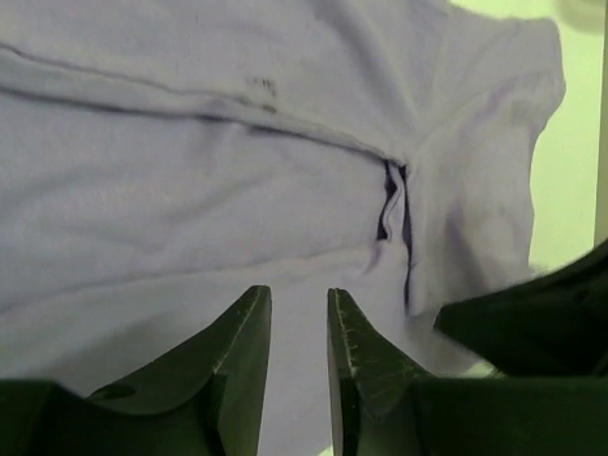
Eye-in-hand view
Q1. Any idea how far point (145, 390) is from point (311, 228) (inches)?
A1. 6.8 inches

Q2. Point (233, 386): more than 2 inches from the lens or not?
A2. Yes

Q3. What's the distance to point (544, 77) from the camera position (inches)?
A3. 17.8 inches

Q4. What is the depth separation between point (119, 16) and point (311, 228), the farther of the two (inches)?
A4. 3.0 inches

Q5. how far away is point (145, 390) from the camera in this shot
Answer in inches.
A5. 2.9 inches

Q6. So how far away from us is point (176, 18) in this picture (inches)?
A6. 7.1 inches

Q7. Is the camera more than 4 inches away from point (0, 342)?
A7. Yes

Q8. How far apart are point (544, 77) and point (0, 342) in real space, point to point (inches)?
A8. 18.1 inches

